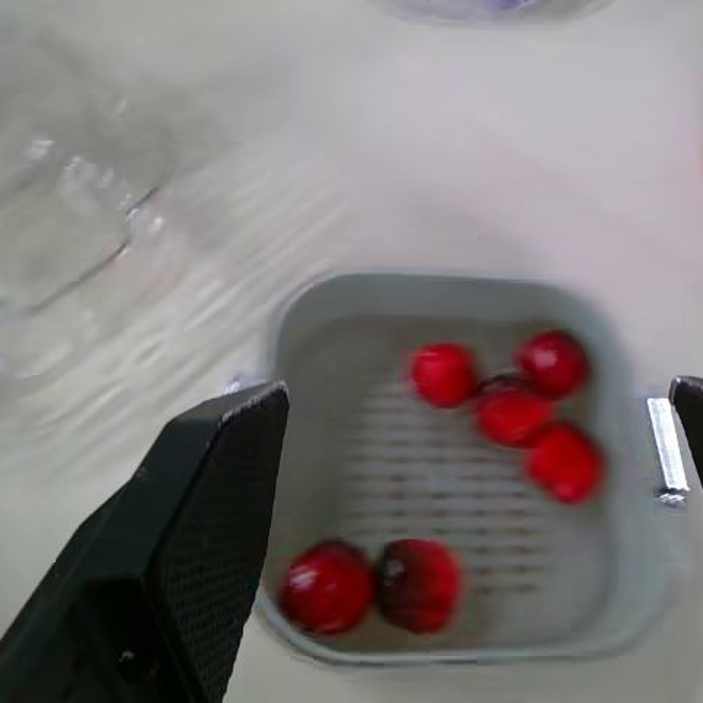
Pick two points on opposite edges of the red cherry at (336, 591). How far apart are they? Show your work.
Actual size ≈ 3.2 cm
Opposite edges: (290, 569), (368, 607)
Apparent size = √((368 - 290)² + (607 - 569)²) = 87 px
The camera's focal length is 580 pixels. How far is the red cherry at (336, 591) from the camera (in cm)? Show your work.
Depth = focal length · actual size / apparent size = 580 · 3.2 / 87 = 21.3 cm
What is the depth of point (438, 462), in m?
0.25
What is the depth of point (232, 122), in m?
0.37
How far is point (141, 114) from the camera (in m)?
0.36
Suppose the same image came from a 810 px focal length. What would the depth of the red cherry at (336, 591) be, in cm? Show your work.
Depth = focal length · actual size / apparent size = 810 · 3.2 / 87 = 29.8 cm
